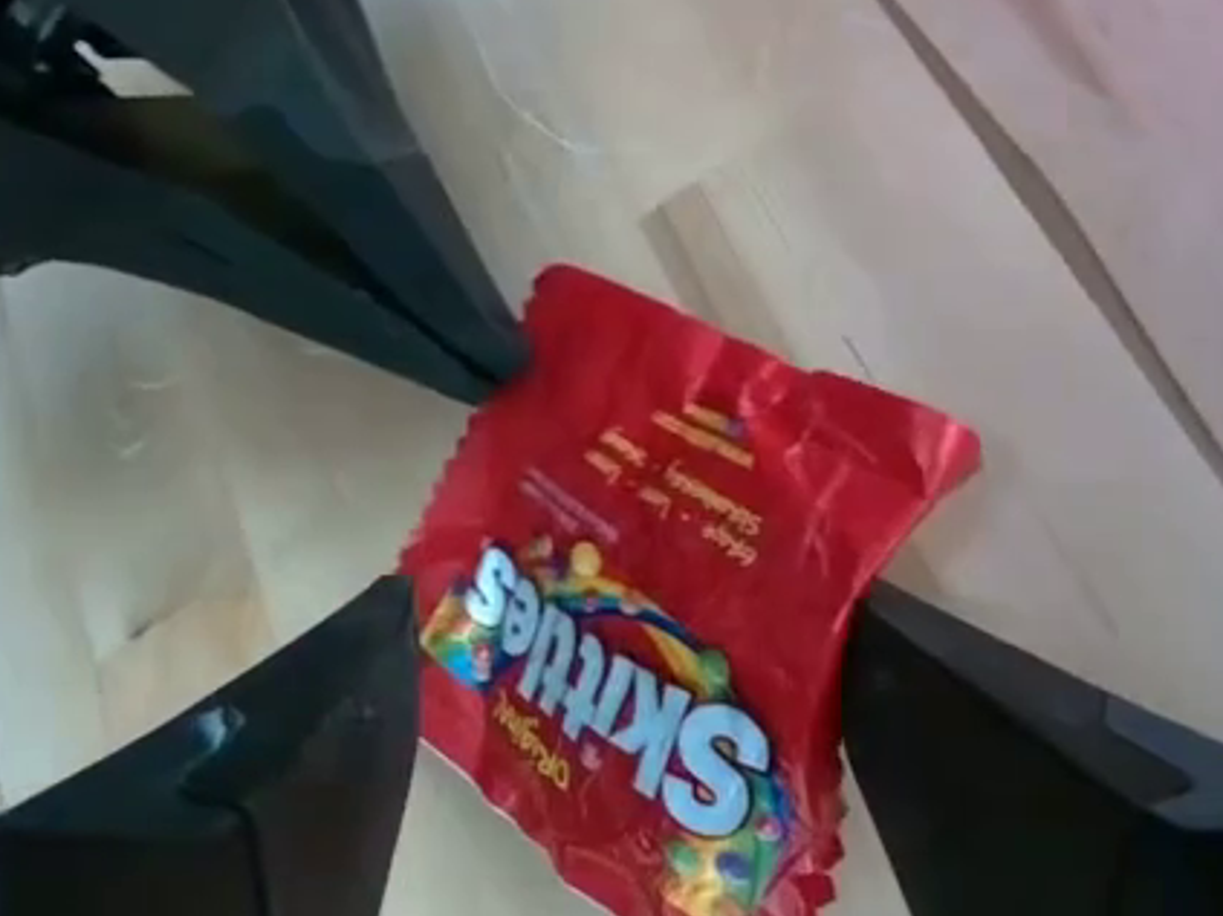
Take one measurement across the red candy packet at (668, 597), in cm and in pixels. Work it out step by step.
Physical size ~ 7.0 cm
Edges: (560, 870), (765, 355)
Size in pixels = sqrt((765 - 560)**2 + (870 - 355)**2) = 554 px
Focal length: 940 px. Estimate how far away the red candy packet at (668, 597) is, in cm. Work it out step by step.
Depth = focal length * physical size / size in pixels = 940 * 7.0 / 554 = 11.9 cm
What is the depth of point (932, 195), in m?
0.124
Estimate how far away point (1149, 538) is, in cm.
10.8
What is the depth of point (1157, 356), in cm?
11.0
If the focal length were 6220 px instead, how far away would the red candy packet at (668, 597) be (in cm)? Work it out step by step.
Depth = focal length * physical size / size in pixels = 6220 * 7.0 / 554 = 78.6 cm
